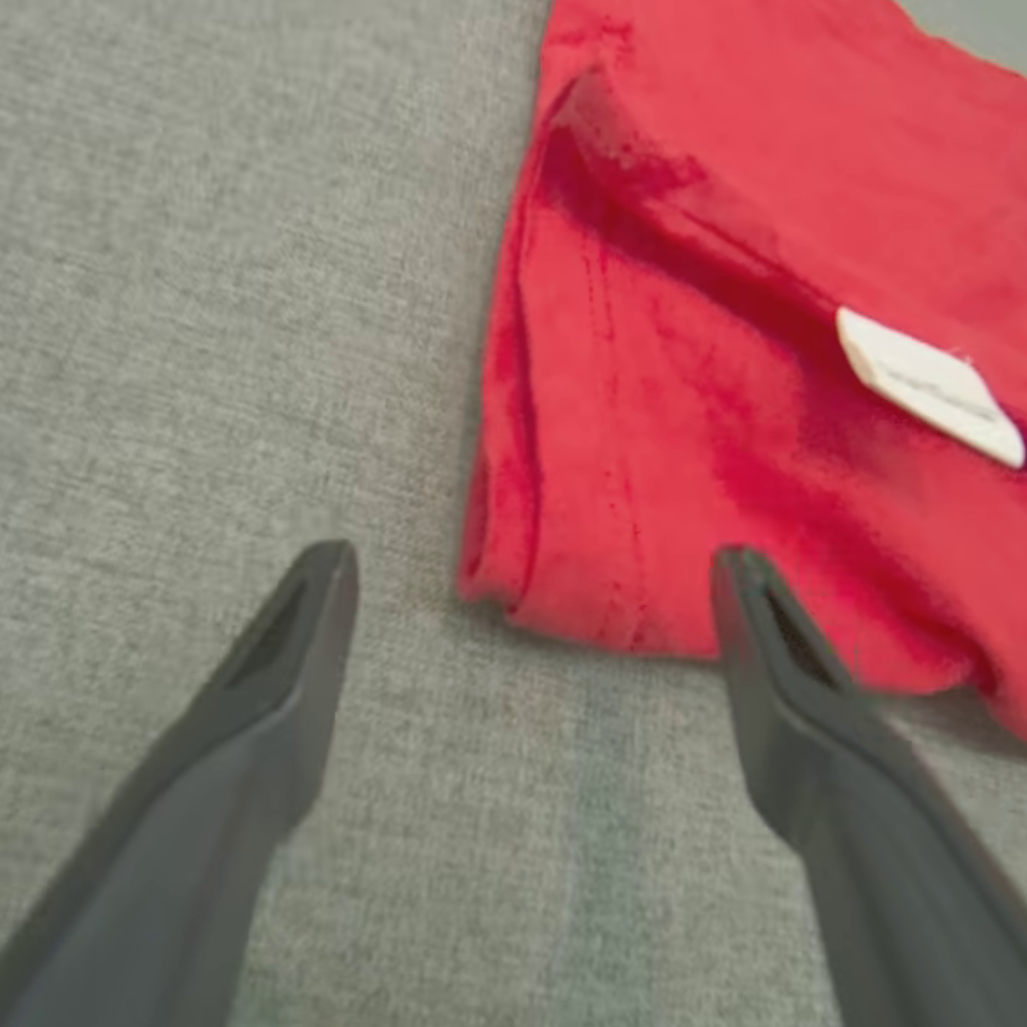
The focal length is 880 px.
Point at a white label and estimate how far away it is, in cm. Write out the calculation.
Location: (912, 370)
Endpoints: (838, 330), (1021, 435)
Apparent size = √((1021 − 838)² + (435 − 330)²) = 211 px
Physical size ≈ 3.2 cm
Distance from the camera = focal length × physical size / apparent size = 880 × 3.2 / 211 = 13.3 cm
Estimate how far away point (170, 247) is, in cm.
13.5
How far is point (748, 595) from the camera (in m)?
0.094
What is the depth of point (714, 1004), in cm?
12.2
